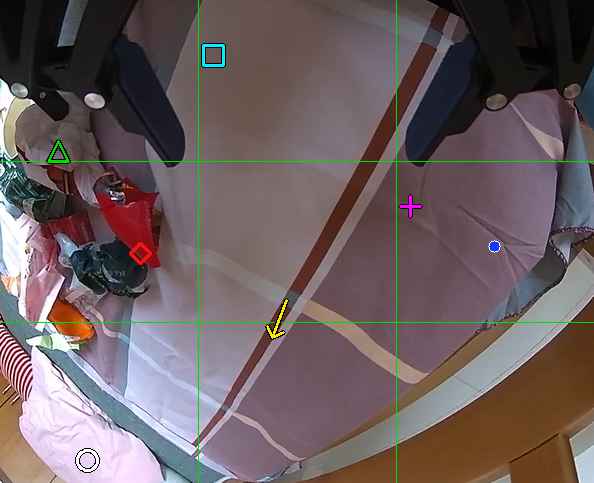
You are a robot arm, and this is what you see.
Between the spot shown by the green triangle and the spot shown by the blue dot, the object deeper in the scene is the spot shown by the green triangle.
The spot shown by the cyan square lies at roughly 16.8 centimetres from the camera.
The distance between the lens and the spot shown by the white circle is 47.2 centimetres.
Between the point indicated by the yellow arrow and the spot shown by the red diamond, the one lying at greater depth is the point indicated by the yellow arrow.
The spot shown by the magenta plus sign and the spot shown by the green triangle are 27.2 centimetres apart.
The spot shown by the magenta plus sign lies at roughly 17.0 centimetres from the camera.
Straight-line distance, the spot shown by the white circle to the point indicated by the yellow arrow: 74.2 centimetres.
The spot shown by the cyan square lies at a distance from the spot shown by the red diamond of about 14.5 centimetres.
